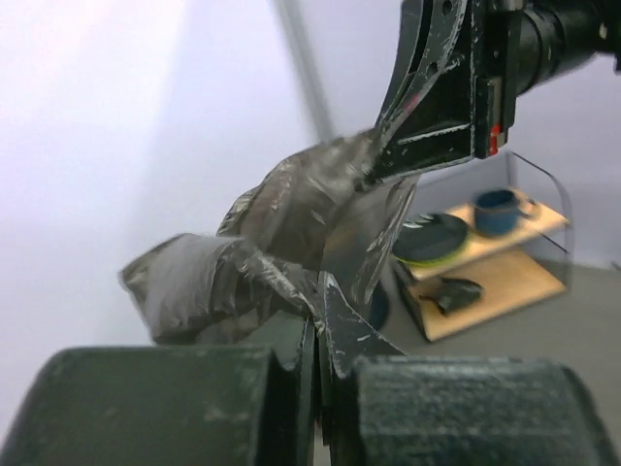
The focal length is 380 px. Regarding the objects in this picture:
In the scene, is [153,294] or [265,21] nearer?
[153,294]

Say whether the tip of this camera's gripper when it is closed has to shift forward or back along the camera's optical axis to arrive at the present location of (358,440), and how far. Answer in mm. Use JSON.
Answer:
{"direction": "back", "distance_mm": 115}

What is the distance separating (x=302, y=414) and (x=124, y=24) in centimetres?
73.6

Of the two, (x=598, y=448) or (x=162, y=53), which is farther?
(x=162, y=53)

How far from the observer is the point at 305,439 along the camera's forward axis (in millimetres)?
66

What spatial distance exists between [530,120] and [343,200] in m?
0.684

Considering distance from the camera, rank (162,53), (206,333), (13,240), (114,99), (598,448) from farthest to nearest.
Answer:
(162,53) → (114,99) → (13,240) → (206,333) → (598,448)

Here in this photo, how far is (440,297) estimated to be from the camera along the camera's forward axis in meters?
0.752

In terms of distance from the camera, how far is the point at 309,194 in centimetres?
22.1

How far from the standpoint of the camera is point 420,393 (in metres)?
0.031

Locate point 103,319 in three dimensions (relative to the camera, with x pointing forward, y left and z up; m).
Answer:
(0.627, 0.354, -0.144)

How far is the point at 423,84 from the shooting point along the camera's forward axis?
22.5 cm

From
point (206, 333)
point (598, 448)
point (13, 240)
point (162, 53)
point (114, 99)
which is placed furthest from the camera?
point (162, 53)

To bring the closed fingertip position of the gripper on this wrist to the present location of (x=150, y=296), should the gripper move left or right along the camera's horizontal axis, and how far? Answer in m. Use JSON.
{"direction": "left", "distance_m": 0.084}

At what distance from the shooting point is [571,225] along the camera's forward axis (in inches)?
32.17

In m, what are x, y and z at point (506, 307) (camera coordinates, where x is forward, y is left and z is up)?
(0.723, -0.368, -0.141)

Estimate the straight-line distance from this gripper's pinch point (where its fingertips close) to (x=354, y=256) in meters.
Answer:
0.075

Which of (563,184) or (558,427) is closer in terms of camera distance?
(558,427)

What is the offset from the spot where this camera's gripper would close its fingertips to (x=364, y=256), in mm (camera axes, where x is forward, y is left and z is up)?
(74, -28, 6)

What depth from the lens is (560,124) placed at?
0.715 m

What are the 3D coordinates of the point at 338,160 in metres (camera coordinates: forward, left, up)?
(0.237, -0.014, 0.045)

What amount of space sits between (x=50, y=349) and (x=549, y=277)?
2.925 feet

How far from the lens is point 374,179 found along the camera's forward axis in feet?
0.779

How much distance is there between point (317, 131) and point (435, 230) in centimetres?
46.9

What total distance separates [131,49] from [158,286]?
1.952 ft

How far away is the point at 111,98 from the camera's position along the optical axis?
60.8 centimetres

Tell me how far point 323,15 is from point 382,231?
0.790 metres
